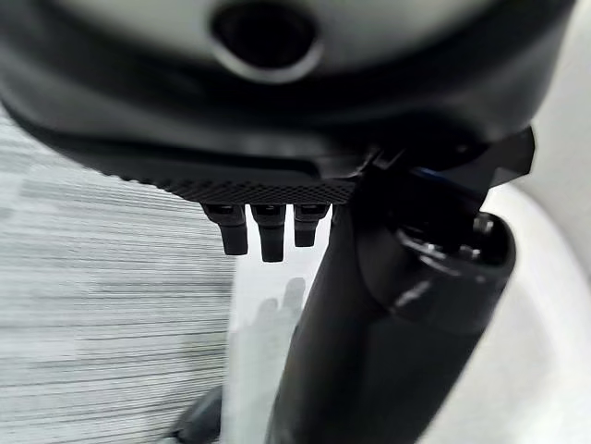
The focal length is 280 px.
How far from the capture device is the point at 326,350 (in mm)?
77

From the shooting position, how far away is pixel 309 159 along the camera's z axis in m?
0.060

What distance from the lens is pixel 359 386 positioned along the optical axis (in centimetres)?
7.3

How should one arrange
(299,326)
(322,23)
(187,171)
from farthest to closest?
(299,326)
(187,171)
(322,23)

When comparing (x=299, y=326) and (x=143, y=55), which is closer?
(x=143, y=55)

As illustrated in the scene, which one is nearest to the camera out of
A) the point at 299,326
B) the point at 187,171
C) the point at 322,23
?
the point at 322,23

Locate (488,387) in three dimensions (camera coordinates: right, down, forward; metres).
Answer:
(0.129, 0.111, 0.201)

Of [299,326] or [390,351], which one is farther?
[299,326]

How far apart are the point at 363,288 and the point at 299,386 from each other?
4.5cm

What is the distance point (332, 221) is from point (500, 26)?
52 mm

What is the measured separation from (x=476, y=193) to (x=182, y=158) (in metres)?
0.064

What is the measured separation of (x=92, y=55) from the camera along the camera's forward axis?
1.73 inches

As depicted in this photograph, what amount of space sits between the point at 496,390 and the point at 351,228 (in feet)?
0.703

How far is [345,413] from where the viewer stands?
3.05 inches

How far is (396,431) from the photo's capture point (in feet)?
0.248

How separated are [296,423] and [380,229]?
71mm

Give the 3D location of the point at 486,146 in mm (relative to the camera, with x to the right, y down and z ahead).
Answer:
(40, -20, 64)

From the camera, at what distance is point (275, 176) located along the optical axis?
66 millimetres

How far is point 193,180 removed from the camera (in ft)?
0.230

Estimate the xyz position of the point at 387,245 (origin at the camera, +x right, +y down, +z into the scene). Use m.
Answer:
(0.017, 0.003, 0.061)

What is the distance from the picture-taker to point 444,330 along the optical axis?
6.3 cm

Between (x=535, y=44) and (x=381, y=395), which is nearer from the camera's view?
(x=535, y=44)

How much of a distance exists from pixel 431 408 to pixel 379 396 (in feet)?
0.045
